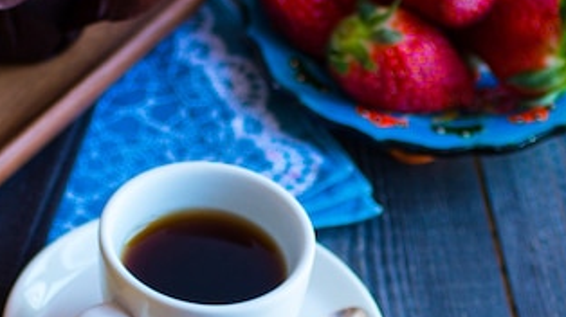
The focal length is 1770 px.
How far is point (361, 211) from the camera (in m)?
0.656
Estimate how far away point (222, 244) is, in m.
0.576
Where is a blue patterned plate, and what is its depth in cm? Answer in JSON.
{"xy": [437, 125], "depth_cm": 66.9}
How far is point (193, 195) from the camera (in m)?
0.579
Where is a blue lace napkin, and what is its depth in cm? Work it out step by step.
Pixel: (209, 126)
Edge pixels: (94, 112), (361, 173)
Apparent span = sqrt((361 - 94)^2 + (173 - 112)^2) = 274 px
Actual span ≈ 10.7 cm
Distance = focal length * actual span / apparent span = 1770 * 10.7 / 274 = 69.1 cm
